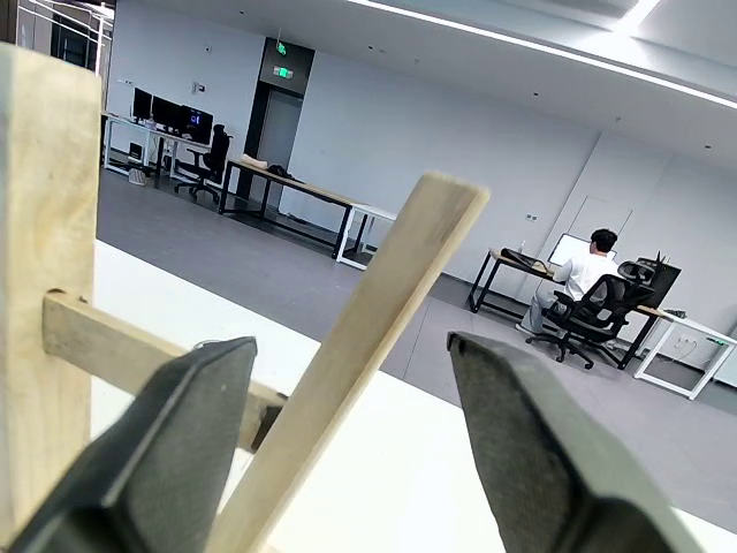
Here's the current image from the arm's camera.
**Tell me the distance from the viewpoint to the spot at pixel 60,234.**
about 13.2 cm

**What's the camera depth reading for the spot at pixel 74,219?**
about 13.6 cm

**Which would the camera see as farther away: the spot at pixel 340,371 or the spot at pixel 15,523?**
the spot at pixel 15,523

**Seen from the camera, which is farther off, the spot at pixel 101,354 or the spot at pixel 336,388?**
the spot at pixel 101,354

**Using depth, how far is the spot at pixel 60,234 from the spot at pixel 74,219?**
about 0.8 cm

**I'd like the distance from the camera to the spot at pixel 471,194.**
about 8.7 cm

